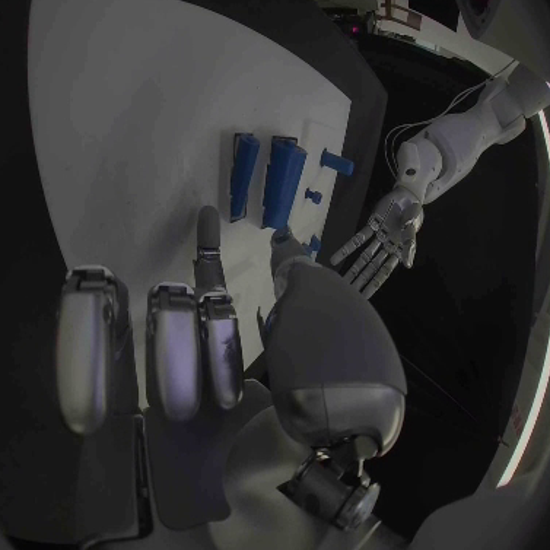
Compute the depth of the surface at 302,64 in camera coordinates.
Close to 16 centimetres.
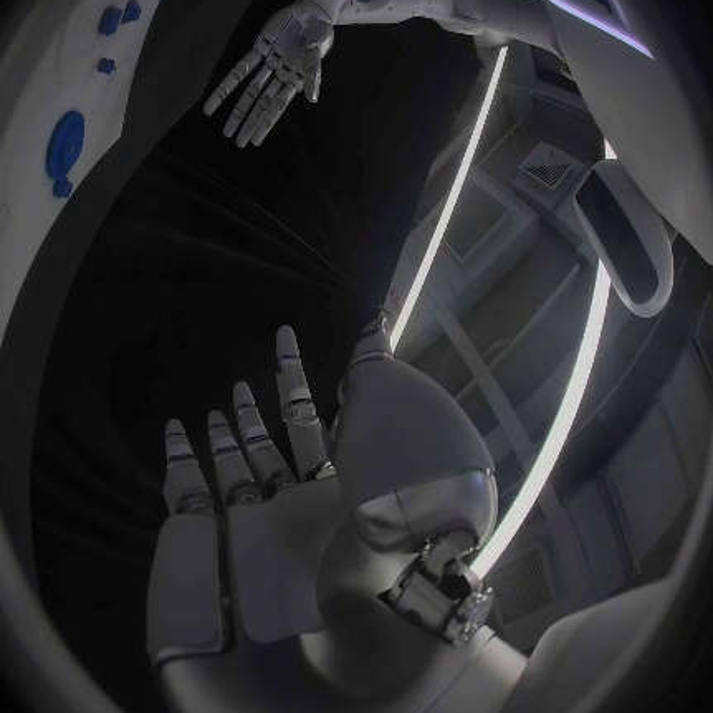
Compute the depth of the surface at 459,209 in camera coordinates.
Close to 222 centimetres.
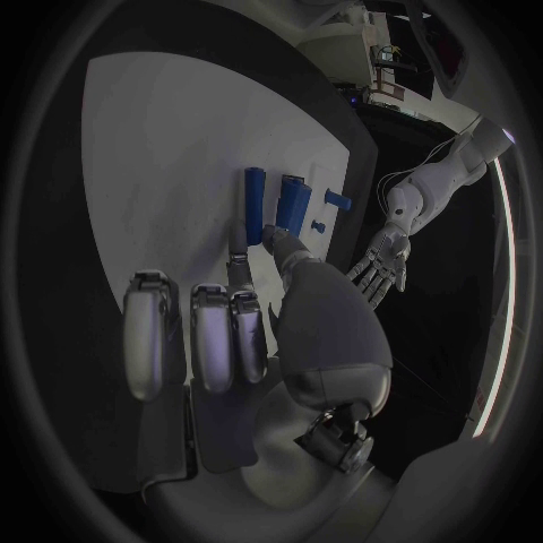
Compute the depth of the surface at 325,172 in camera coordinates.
Close to 21 centimetres.
